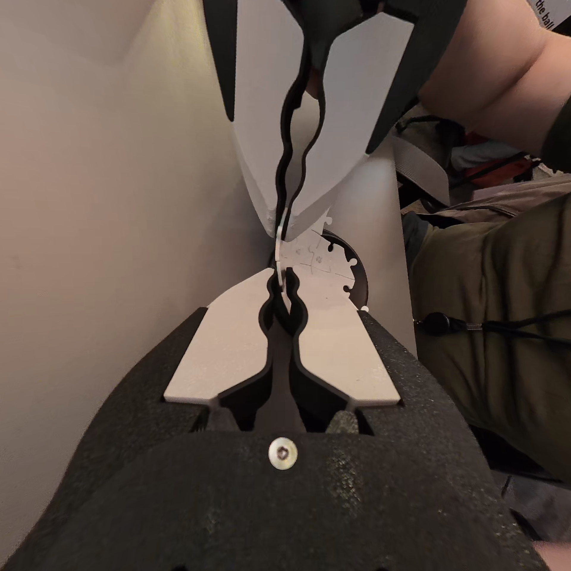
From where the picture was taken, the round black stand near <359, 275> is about 7.5 in away.
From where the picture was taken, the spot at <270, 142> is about 4.1 in away.
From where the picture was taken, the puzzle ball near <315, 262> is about 6.8 in away.
